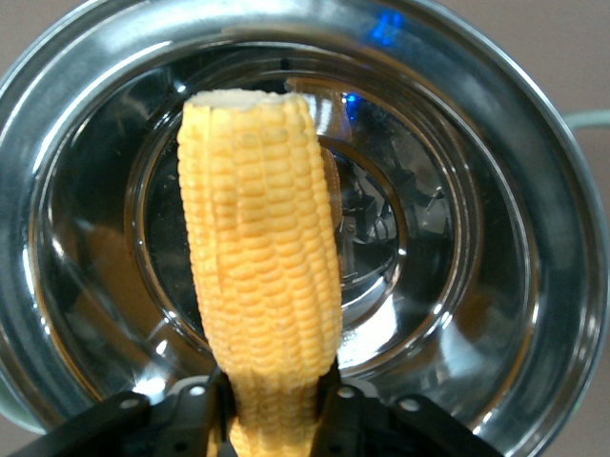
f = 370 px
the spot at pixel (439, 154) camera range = 0.18 metres
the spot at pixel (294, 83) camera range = 0.18 metres
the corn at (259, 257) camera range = 0.10 metres
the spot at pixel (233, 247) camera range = 0.10 metres
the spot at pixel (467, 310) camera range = 0.19 metres
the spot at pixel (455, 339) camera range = 0.19 metres
